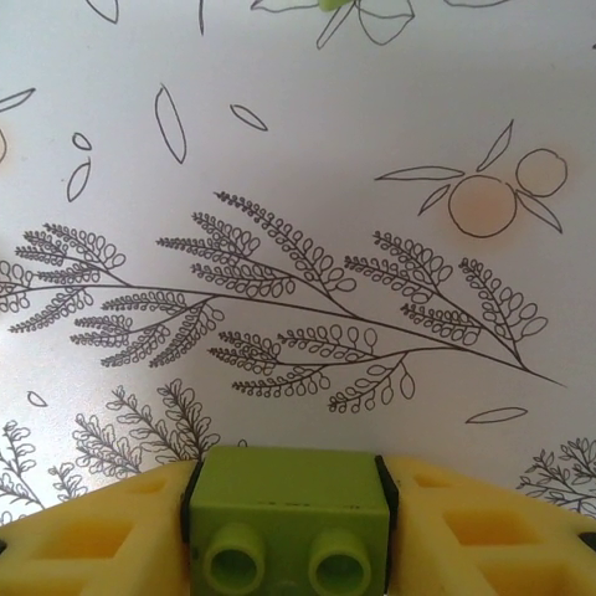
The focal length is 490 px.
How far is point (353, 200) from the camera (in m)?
0.085
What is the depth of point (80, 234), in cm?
8.9
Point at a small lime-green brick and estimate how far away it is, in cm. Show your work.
Pixel: (288, 522)
Edge pixels: (190, 520), (389, 520)
Size in the image = 389 - 190 = 199 px
Actual size ≈ 3.1 cm
Depth = focal length * actual size / size in the image = 490 * 3.1 / 199 = 7.6 cm
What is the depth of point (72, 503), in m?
0.073
